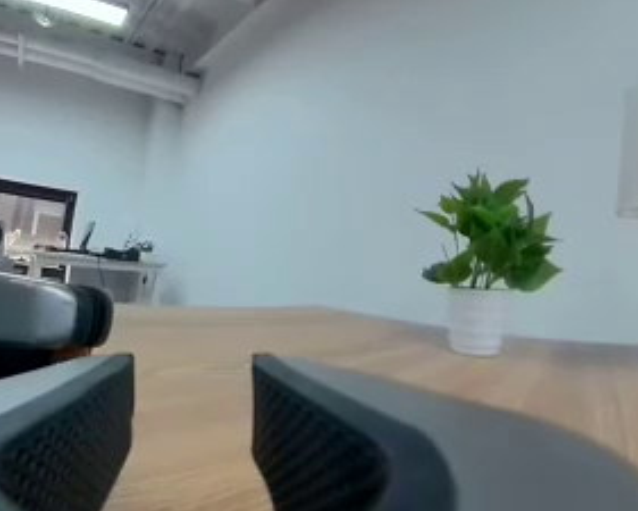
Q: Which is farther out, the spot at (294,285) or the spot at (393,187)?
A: spot at (294,285)
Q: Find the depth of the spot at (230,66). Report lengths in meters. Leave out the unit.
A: 2.47
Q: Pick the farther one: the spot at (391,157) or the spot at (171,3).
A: spot at (171,3)
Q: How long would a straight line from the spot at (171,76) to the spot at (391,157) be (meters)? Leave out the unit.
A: 2.50
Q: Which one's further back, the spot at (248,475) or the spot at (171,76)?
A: spot at (171,76)
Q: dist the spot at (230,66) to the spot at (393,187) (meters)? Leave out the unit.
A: 1.86
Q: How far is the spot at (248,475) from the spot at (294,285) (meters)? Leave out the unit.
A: 1.71
